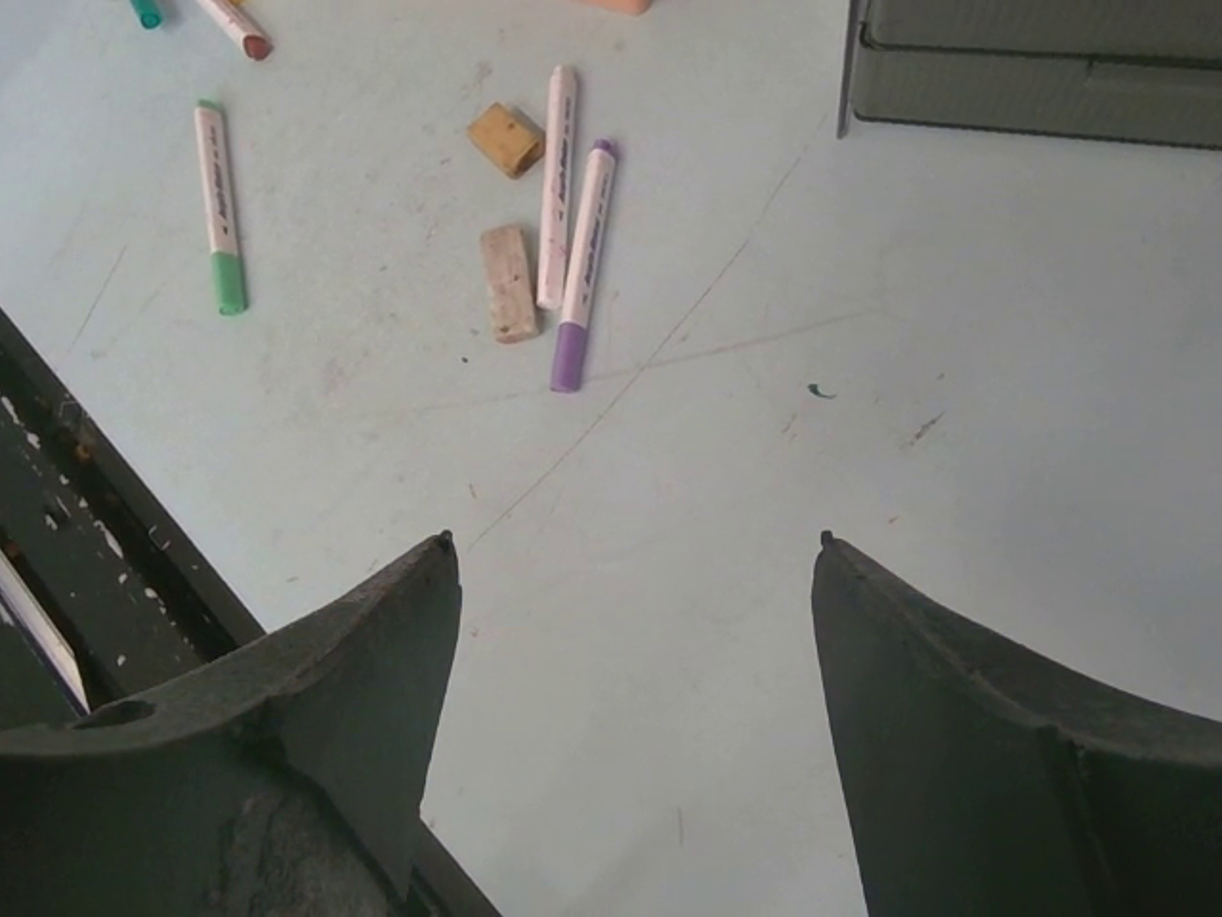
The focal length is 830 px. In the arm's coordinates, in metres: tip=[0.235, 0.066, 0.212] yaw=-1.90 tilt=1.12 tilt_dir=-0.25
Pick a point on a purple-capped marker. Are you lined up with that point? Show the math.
Purple-capped marker: pixel (598, 163)
Spot straight below the gripper: (717, 603)
Offset right in the picture ≈ -0.050 m
Offset up in the picture ≈ 0.203 m
Picture right, in the arm's axes = (cos(yaw), sin(yaw)) = (cos(-1.90), sin(-1.90)) = (-0.323, -0.946)
Picture up, in the arm's axes = (-sin(yaw), cos(yaw)) = (0.946, -0.323)
Move = offset right · picture right + offset up · picture up = -0.050 · (-0.323, -0.946) + 0.203 · (0.946, -0.323) = (0.208, -0.018) m
New position = tip + move = (0.235, 0.066) + (0.208, -0.018) = (0.443, 0.048) m
Distance to move = √(0.208² + (-0.018)²) = 0.209 m
Lined up (within 0.02 m)? 0.209 ≥ 0.02, so no
